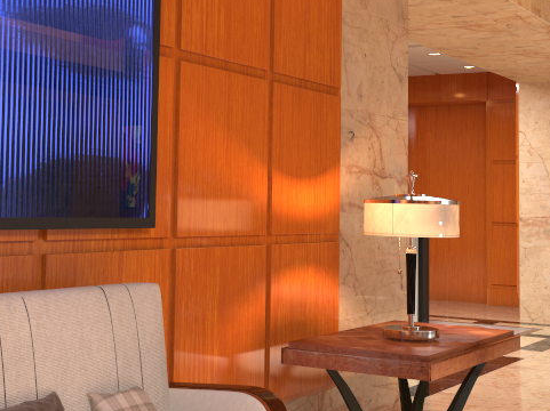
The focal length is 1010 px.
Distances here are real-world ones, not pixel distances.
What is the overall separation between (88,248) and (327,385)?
2.15 meters

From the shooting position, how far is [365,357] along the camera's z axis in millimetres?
4540

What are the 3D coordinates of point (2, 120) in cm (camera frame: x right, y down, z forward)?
(-90, -28, 330)

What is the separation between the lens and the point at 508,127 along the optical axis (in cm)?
1334

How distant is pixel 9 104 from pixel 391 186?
3.43 metres

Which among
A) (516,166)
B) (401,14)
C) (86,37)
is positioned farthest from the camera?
(516,166)

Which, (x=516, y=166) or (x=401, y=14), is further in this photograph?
(x=516, y=166)

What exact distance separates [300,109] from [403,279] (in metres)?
1.75

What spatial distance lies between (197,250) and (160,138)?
0.55 m

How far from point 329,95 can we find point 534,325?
6603mm

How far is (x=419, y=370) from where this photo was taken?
4417 millimetres

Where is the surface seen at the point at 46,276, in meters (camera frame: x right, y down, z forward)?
(-0.81, 0.25, 3.58)

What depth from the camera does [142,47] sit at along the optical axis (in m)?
3.95

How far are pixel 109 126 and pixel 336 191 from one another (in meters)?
2.05

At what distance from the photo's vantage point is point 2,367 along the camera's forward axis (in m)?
2.99

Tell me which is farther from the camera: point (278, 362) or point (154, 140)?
point (278, 362)

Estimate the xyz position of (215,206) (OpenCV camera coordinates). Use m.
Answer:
(-0.27, 0.00, 4.53)

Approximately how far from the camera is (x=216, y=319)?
4551mm

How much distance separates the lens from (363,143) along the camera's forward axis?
598 centimetres

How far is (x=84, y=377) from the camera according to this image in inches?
130

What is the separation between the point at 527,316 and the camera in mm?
11885

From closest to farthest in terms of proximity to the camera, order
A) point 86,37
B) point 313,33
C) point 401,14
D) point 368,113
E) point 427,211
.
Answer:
point 86,37 < point 427,211 < point 313,33 < point 368,113 < point 401,14

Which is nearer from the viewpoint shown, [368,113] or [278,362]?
[278,362]
